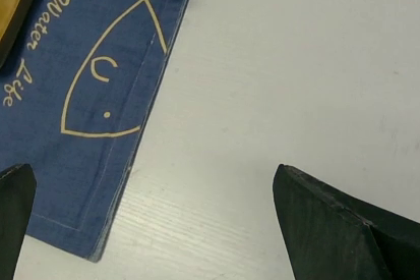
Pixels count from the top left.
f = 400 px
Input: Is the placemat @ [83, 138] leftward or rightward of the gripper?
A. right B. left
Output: B.
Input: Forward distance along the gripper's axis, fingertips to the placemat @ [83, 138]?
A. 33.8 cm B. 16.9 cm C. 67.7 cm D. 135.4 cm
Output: B.
